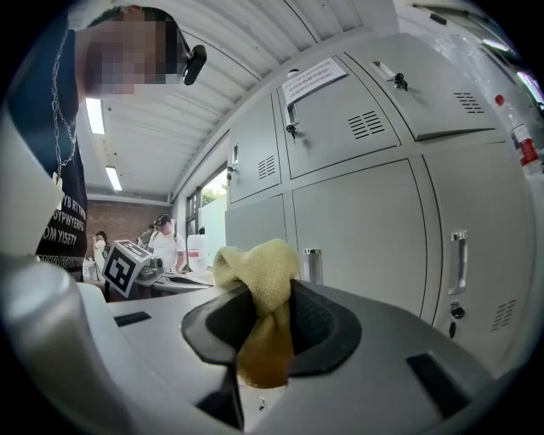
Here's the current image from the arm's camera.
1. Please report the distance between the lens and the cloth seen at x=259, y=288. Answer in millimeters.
81 mm
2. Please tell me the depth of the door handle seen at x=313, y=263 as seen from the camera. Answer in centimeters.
27.4 cm
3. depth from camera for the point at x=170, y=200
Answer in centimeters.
380.0 cm
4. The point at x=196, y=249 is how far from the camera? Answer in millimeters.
1466 mm
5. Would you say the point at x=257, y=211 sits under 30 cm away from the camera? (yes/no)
no
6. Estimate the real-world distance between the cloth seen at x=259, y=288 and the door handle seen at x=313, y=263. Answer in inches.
8.9 in
